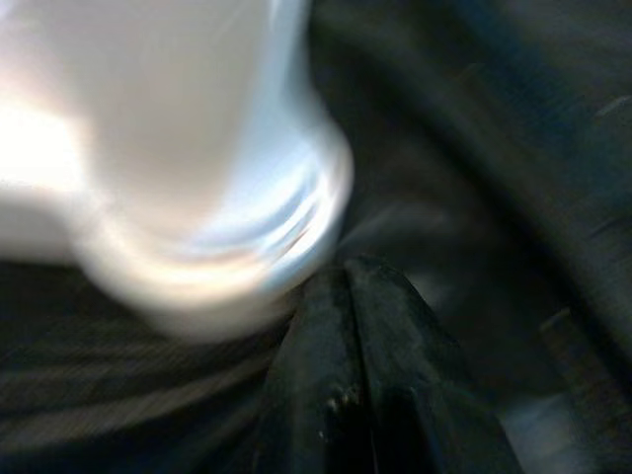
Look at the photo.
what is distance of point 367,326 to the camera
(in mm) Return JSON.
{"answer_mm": 67}
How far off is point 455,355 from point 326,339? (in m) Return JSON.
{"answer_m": 0.021}
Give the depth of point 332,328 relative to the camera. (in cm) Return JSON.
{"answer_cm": 6.6}
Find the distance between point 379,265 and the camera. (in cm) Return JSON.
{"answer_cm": 8.3}
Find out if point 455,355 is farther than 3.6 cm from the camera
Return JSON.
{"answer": true}
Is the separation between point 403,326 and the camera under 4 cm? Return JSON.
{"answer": false}
